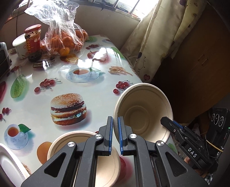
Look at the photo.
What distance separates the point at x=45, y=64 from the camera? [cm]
22 cm.
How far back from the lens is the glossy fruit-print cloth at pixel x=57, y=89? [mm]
206 mm.
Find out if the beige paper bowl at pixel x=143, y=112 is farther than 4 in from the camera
Yep.
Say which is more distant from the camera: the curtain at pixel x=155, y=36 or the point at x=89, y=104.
The curtain at pixel x=155, y=36.
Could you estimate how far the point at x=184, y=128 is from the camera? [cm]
14 cm.
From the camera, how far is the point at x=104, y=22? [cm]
42 cm.
